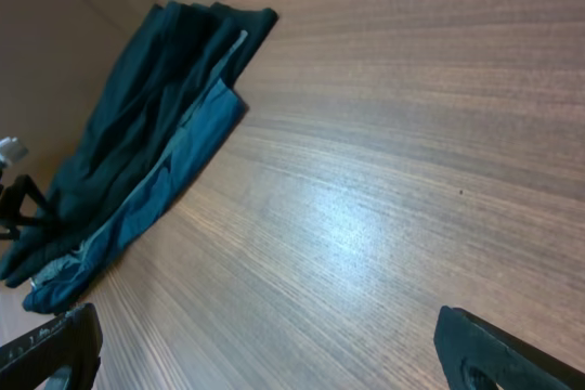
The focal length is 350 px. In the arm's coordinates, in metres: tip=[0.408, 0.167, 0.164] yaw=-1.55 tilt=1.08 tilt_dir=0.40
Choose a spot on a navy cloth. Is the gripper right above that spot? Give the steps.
Navy cloth: at (206, 126)
Where the gripper would land: (435, 368)
Offset right in the image ≈ -0.228 m
Offset up in the image ≈ 0.301 m
Image right, in the arm's axes = (cos(yaw), sin(yaw)) = (cos(-1.55), sin(-1.55)) = (0.021, -1.000)
Image up, in the arm's axes = (-sin(yaw), cos(yaw)) = (1.000, 0.021)
Move = offset right × image right + offset up × image up = -0.228 × (0.021, -1.000) + 0.301 × (1.000, 0.021) = (0.296, 0.234) m
New position = tip + move = (0.408, 0.167) + (0.296, 0.234) = (0.704, 0.401) m
Length of the move = √(0.296² + 0.234²) = 0.377 m
Lined up (within 0.02 m)? 0.377 ≥ 0.02, so no
